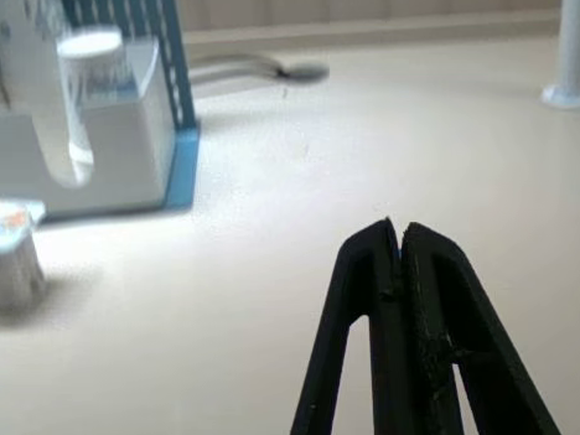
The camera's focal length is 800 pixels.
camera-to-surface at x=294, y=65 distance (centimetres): 98
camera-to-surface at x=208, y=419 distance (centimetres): 48
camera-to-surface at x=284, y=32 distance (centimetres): 103
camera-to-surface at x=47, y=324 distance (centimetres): 58
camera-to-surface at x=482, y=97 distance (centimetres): 86
